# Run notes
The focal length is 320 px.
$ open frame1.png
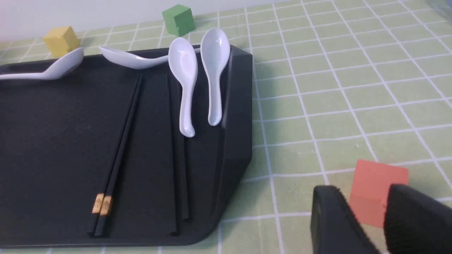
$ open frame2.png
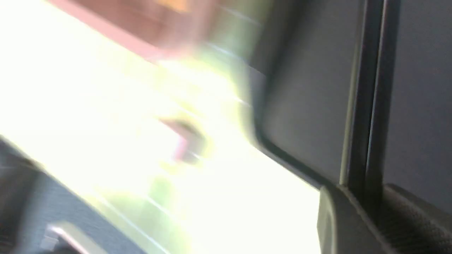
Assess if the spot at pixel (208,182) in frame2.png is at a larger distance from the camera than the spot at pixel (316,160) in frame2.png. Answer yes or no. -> Yes.
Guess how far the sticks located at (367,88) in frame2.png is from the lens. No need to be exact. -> The sticks located at (367,88) in frame2.png is at a depth of 4in.
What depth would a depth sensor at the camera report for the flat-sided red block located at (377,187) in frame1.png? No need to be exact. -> The distance between the lens and the flat-sided red block located at (377,187) in frame1.png is 9in.
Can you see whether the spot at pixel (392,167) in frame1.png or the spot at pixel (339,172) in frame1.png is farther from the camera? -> Of the spot at pixel (392,167) in frame1.png and the spot at pixel (339,172) in frame1.png, the one farther from the camera is the spot at pixel (339,172) in frame1.png.
